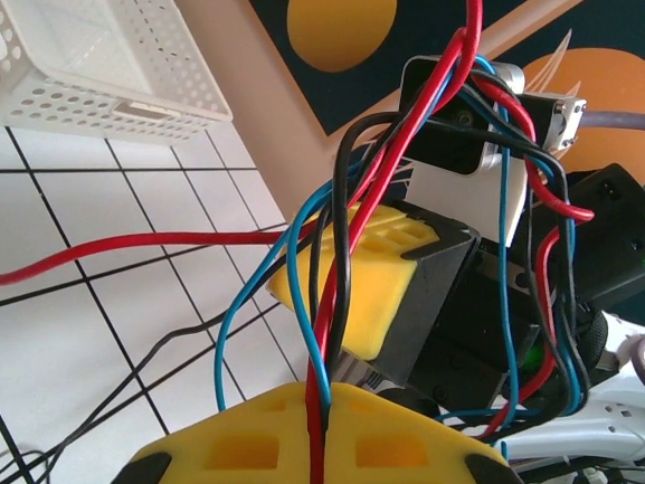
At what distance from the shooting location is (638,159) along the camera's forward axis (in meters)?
0.60

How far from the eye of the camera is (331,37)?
70.8cm

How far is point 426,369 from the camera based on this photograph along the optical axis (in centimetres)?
17.6

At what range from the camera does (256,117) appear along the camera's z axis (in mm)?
765

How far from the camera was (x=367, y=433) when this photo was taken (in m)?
0.07

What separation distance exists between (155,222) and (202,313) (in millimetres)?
104

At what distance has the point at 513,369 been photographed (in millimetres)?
162

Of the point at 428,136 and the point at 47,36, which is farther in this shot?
the point at 47,36

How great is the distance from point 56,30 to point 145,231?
0.24m

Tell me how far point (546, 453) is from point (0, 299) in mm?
453

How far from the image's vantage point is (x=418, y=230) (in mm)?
155

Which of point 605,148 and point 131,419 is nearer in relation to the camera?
point 131,419

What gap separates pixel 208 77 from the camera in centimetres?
53.0

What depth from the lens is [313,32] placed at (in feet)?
2.35

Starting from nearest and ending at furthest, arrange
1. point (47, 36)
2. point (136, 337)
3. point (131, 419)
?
point (131, 419)
point (136, 337)
point (47, 36)

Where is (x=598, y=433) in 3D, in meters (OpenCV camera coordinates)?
(0.242, 0.168, 0.391)

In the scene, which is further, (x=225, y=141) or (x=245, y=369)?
(x=225, y=141)

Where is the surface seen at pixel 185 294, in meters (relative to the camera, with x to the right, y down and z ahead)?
(-0.136, 0.052, 0.432)

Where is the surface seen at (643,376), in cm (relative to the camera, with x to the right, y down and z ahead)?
(22.4, 9.4, 31.4)

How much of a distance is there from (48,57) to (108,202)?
0.16 meters

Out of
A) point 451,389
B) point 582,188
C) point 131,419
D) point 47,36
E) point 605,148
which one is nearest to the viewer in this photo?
point 451,389

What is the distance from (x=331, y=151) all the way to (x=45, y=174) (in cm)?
46.0

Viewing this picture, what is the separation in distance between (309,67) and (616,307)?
58.5 cm
